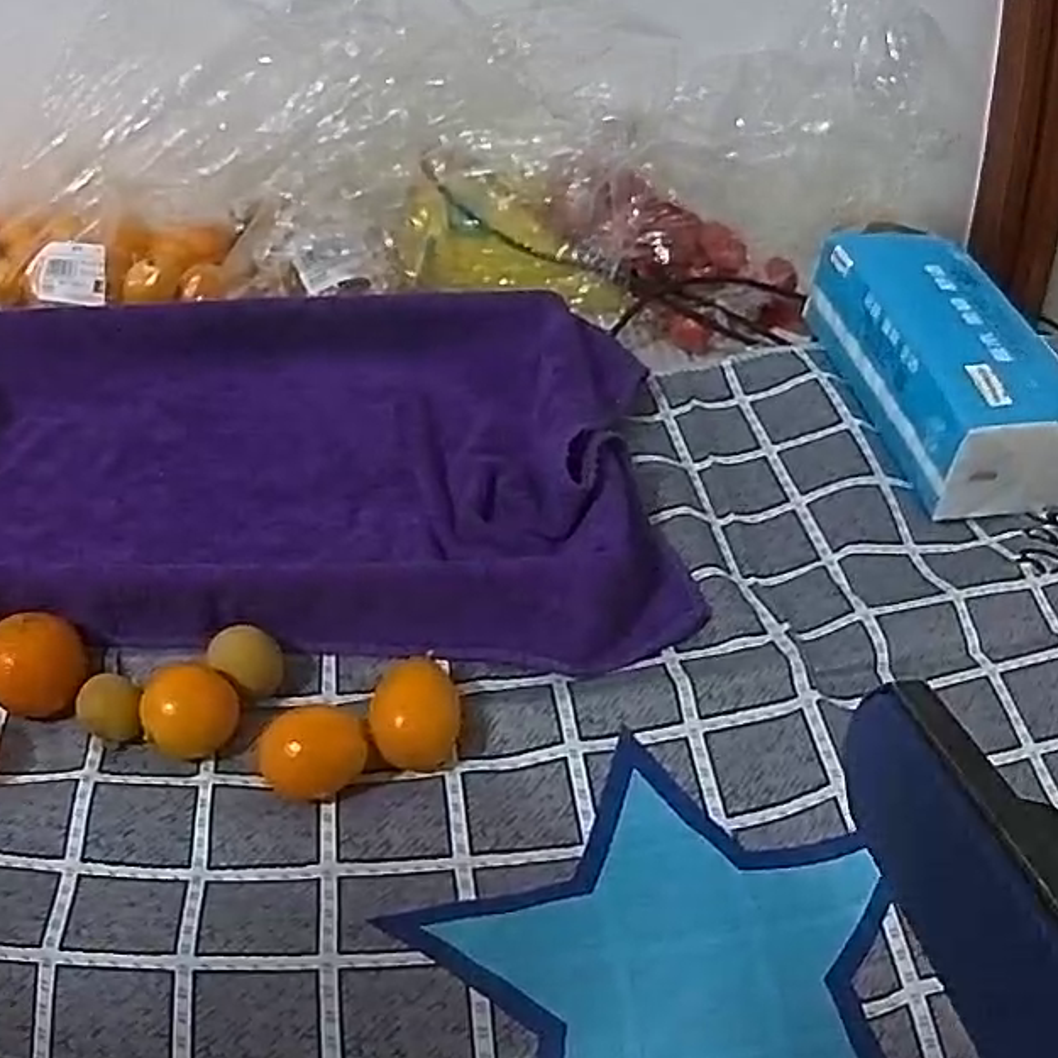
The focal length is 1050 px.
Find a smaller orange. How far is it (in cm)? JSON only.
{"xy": [417, 701], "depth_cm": 33.6}
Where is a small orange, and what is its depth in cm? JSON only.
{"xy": [31, 655], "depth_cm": 35.3}
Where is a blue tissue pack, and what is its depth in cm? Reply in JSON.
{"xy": [980, 418], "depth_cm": 38.9}
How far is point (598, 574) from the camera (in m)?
0.370
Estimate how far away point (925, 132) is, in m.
0.668
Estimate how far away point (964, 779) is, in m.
0.085
